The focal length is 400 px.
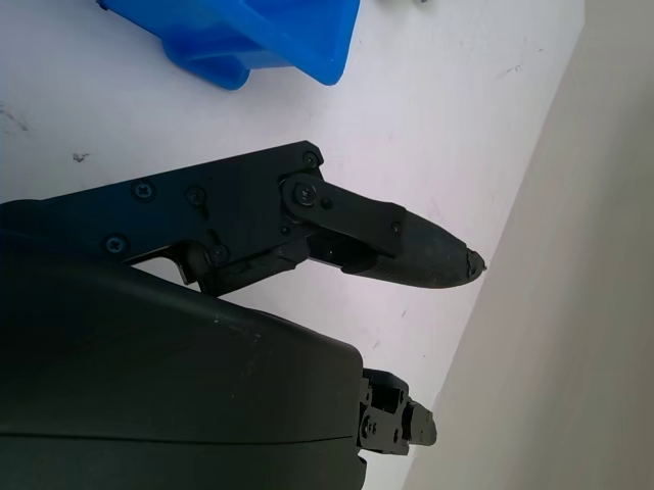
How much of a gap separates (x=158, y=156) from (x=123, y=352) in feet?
0.500

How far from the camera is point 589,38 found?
2.557 ft

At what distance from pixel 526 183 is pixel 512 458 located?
45.3 centimetres

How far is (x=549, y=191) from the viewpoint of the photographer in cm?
72.5

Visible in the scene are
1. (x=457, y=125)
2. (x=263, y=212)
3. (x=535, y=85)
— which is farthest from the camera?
(x=535, y=85)

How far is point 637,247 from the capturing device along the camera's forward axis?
0.707m

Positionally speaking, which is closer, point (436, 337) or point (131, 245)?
point (131, 245)

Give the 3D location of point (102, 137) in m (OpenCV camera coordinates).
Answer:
(-0.097, -0.045, 0.166)

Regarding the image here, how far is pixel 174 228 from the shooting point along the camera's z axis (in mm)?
71

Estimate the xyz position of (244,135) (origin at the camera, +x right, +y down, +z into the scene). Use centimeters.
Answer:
(-5.0, -6.2, 22.3)

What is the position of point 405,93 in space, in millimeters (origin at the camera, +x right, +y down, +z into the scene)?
(60, -131, 344)

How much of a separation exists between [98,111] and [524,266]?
67.2 centimetres

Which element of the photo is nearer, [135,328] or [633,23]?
[135,328]

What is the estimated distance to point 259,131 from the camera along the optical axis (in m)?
0.230

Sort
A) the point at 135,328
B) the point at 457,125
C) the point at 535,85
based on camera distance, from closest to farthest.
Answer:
the point at 135,328, the point at 457,125, the point at 535,85

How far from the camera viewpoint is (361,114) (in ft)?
0.994

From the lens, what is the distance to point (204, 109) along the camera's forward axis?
201 millimetres

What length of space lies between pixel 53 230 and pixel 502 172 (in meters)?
0.605

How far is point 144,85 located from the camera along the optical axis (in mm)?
176

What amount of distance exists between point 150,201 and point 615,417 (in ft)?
2.656

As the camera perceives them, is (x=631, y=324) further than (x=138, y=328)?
Yes

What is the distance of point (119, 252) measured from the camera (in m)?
0.066

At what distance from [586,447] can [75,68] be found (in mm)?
802
